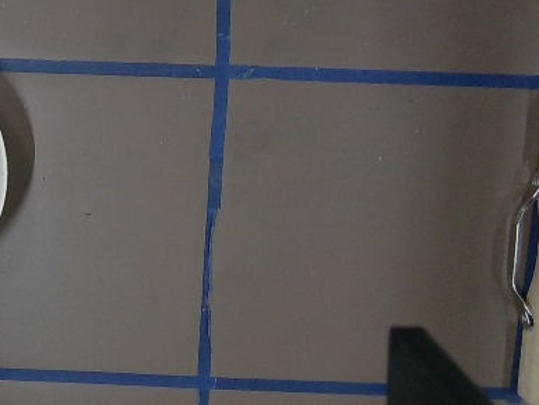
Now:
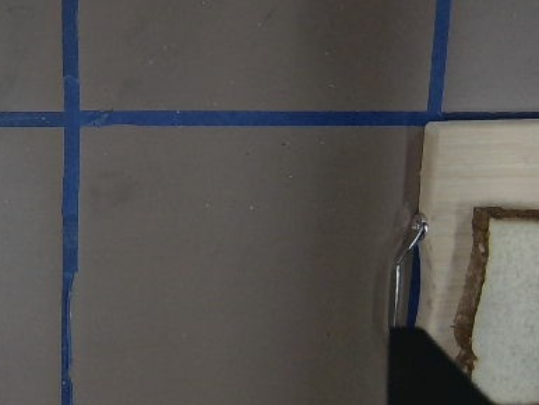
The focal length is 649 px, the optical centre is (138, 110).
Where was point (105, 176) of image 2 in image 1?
[248, 124]
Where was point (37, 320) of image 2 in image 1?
[182, 251]
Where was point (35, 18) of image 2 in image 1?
out of view
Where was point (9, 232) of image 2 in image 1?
[162, 170]
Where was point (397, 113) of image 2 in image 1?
[519, 77]
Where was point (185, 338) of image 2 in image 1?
[313, 276]
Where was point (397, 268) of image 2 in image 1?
[517, 225]
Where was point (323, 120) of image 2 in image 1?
[449, 81]
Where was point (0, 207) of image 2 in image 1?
[156, 147]
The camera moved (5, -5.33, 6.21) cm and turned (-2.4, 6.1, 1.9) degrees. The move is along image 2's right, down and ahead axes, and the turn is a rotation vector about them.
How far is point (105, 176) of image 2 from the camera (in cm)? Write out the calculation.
In image 1: (248, 124)
Lens distortion: small
Corrected for the turn = (248, 124) rotated by (2.4, -6.1, -1.9) degrees = (178, 94)
Parallax in y = 94 - 176 = -82 px
Pixels from centre = 94 - 110 = -16 px
Depth = (focal length · move down - pixels from centre · move ahead) / parallax = (649 · (-5.33) - (-16) · 6.21) / (-82) = (-3459.17 - (-99.36)) / (-82) = -3359.81 / (-82) = 41.0 cm
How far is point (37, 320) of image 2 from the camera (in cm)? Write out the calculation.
In image 1: (182, 251)
Lens distortion: small
Corrected for the turn = (182, 251) rotated by (2.4, -6.1, -1.9) degrees = (117, 222)
Parallax in y = 222 - 320 = -98 px
Pixels from centre = 222 - 110 = 112 px
Depth = (focal length · move down - pixels from centre · move ahead) / parallax = (649 · (-5.33) - 112 · 6.21) / (-98) = (-3459.17 - 695.52) / (-98) = -4154.69 / (-98) = 42.4 cm
